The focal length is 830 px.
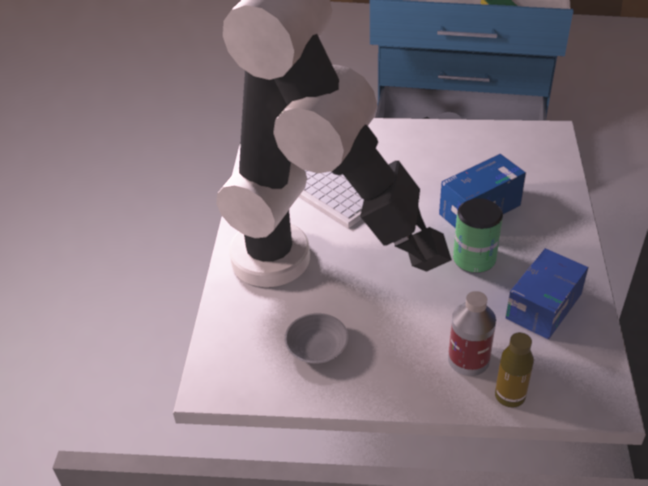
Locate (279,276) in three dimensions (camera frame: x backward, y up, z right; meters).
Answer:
(-1.382, -0.056, -0.075)

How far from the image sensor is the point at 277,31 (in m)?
1.041

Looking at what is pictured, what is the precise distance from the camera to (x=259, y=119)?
1180 millimetres

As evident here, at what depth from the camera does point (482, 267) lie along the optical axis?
4.571ft

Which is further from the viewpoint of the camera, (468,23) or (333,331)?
(468,23)

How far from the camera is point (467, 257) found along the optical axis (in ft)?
4.537

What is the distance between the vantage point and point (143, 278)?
249.9 centimetres

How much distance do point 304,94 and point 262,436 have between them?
120.5cm

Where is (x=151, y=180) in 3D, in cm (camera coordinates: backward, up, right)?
(-283.7, 21.5, -59.3)

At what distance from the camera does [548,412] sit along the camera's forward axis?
1199 mm

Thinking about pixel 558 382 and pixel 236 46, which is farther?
pixel 558 382

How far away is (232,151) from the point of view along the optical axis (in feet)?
9.639

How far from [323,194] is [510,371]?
54.0 cm

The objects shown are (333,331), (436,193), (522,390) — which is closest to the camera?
(522,390)

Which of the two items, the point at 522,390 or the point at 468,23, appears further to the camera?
the point at 468,23

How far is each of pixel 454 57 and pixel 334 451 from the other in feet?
4.145

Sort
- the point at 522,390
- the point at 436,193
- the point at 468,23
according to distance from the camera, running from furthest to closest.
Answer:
the point at 468,23 > the point at 436,193 > the point at 522,390

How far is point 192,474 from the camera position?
0.803 m

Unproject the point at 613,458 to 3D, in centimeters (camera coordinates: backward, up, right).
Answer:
(-199.9, -52.2, 70.0)

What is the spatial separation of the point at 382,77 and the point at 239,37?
1.630 metres

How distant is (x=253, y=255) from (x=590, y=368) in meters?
0.569

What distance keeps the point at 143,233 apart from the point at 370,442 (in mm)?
1048

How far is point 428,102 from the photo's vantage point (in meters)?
2.761
